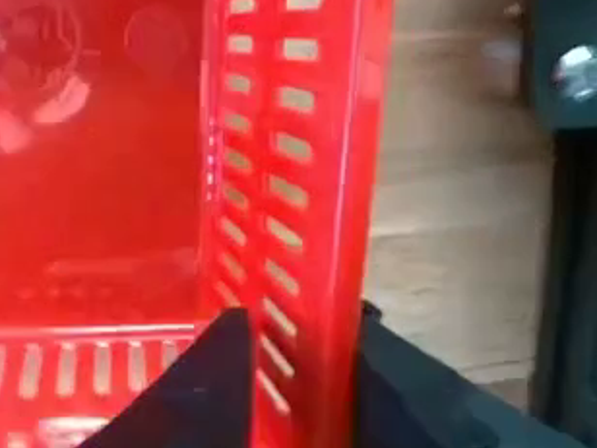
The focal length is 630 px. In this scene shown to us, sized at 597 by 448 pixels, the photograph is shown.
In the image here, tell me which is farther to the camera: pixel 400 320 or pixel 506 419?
pixel 400 320

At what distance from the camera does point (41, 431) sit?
119 mm

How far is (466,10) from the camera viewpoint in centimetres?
14.3

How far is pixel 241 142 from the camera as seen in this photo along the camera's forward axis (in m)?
0.120

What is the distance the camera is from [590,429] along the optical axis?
18.8 centimetres

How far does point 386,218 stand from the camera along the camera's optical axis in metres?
0.152

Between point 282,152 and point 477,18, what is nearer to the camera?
point 282,152

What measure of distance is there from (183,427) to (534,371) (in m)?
0.143

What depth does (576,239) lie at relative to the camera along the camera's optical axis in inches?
6.36

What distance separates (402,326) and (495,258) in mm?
29

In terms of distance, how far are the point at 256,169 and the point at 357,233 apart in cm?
3.7

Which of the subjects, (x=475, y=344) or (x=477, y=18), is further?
(x=475, y=344)

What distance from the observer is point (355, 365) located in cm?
8.9

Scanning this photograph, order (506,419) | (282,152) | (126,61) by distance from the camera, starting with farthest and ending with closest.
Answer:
(126,61)
(282,152)
(506,419)

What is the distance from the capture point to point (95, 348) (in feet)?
0.441

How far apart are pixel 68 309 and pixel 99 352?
0.012 meters

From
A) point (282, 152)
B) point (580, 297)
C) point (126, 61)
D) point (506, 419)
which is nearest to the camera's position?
point (506, 419)

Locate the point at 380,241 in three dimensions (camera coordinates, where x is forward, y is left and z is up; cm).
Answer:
(15.4, -1.9, -0.4)

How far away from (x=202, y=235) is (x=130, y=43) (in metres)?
0.043

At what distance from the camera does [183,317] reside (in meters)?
0.141

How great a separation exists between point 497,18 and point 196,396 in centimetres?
11.4

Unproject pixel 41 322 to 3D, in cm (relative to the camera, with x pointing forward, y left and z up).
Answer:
(13.5, 5.7, -2.2)

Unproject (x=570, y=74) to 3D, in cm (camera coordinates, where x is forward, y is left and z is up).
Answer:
(14.5, -6.0, 3.3)
